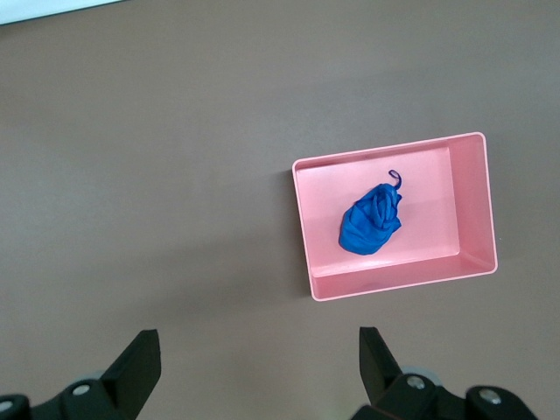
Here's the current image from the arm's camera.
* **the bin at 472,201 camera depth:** 60.7 centimetres
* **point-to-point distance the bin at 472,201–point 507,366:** 37.4 centimetres
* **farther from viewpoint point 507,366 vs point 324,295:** point 507,366
